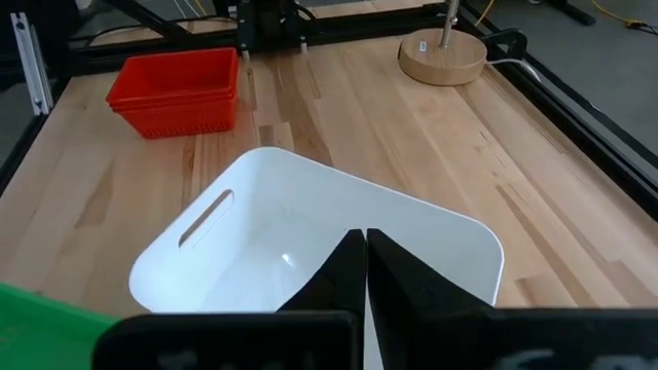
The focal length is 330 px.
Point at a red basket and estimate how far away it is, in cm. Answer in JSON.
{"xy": [172, 96], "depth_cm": 41.5}
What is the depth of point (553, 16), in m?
2.848
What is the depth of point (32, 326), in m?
0.276
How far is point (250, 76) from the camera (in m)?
0.567
